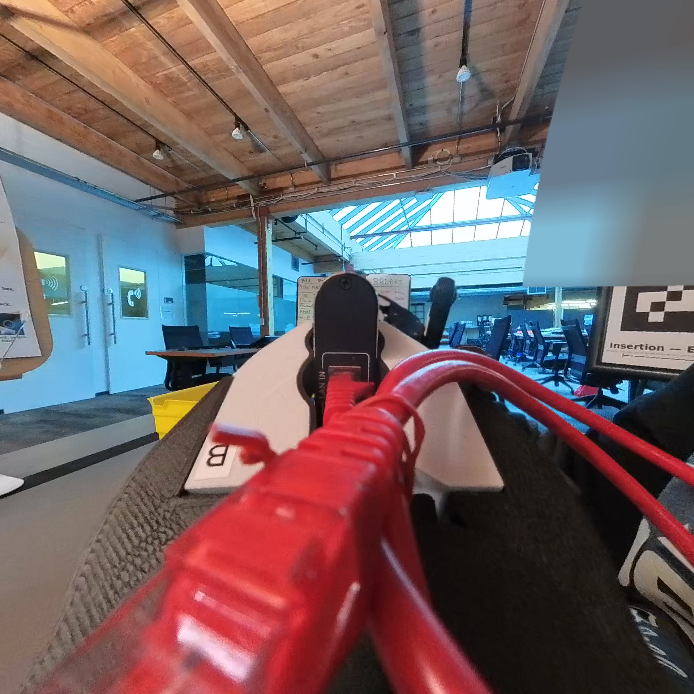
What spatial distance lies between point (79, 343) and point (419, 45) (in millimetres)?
5306

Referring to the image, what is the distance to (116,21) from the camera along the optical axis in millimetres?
2388

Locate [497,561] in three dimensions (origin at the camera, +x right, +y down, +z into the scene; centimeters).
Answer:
(2.5, 3.5, 4.8)

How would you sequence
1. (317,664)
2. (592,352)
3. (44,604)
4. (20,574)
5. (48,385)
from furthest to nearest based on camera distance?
(48,385)
(592,352)
(20,574)
(44,604)
(317,664)

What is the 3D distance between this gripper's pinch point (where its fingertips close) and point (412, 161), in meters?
4.798

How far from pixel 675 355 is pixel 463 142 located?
441.3 cm

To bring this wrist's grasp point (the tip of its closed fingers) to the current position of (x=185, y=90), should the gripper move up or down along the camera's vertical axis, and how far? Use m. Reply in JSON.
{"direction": "up", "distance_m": 2.702}

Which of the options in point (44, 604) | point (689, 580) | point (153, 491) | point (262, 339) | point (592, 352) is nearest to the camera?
point (153, 491)

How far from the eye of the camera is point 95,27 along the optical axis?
2431mm

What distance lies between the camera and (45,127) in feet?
10.541

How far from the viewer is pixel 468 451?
0.070 metres

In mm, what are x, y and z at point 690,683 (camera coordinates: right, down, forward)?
(165, 162, 140)

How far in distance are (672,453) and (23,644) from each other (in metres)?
0.473

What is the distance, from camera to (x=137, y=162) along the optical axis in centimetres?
414.5

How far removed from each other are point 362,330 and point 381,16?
3120 mm

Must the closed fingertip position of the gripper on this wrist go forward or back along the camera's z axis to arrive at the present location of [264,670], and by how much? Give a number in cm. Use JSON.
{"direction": "back", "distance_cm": 11.3}

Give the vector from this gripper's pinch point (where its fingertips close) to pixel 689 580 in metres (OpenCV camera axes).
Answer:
(0.176, 0.129, 0.006)

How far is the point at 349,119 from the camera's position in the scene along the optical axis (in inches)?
137.89

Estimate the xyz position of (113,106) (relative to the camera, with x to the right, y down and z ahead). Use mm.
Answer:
(-2622, -2700, 3273)

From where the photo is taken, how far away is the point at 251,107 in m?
3.316

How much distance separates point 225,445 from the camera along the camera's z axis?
7.0 cm

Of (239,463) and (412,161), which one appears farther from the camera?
(412,161)

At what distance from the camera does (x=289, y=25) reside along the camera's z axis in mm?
2425

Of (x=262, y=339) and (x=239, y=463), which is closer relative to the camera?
(x=239, y=463)

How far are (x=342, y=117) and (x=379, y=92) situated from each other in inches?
20.76

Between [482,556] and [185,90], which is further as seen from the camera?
[185,90]

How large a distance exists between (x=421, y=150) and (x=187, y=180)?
377.9 cm
